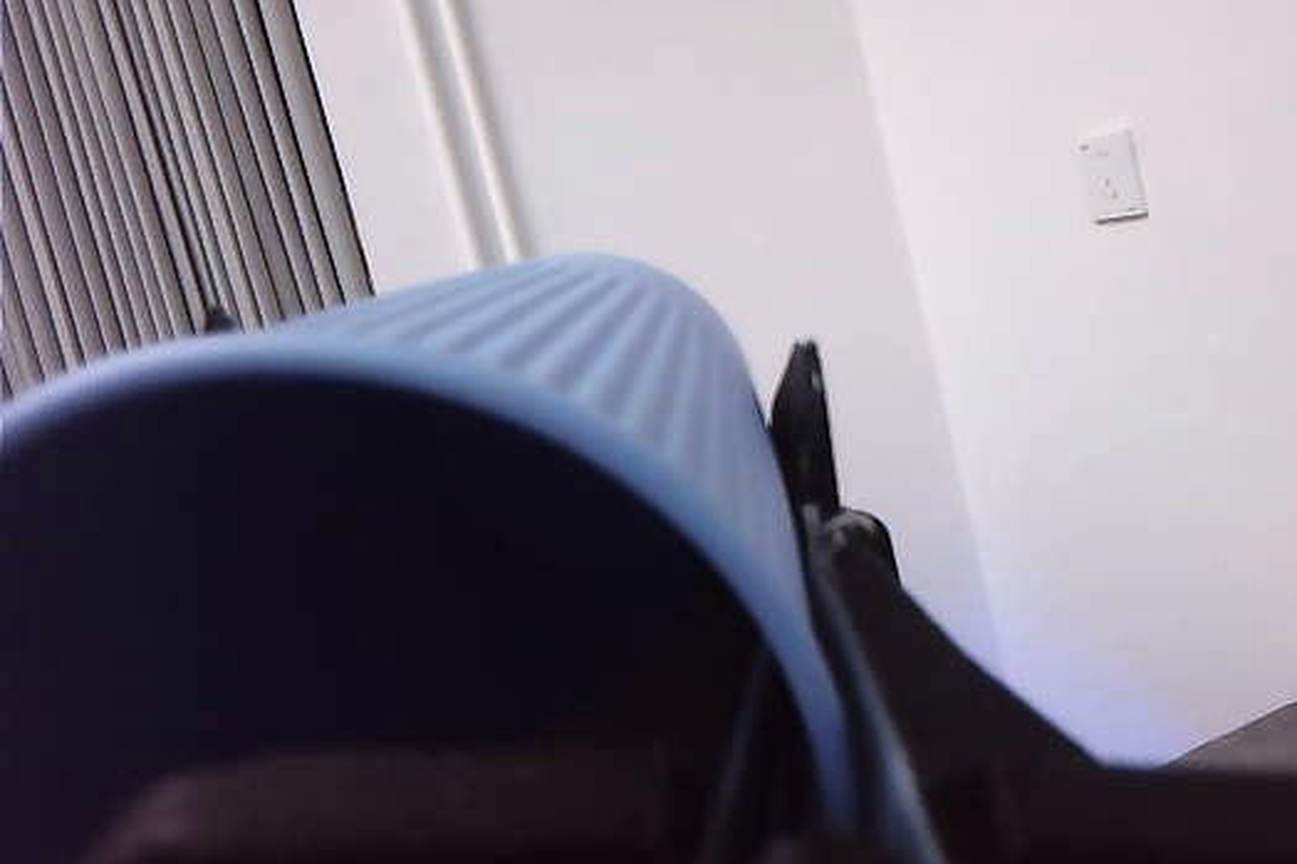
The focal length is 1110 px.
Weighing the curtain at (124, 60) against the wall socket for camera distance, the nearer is the wall socket.
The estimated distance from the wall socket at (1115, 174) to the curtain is 1.14 m.
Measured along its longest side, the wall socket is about 0.09 m.
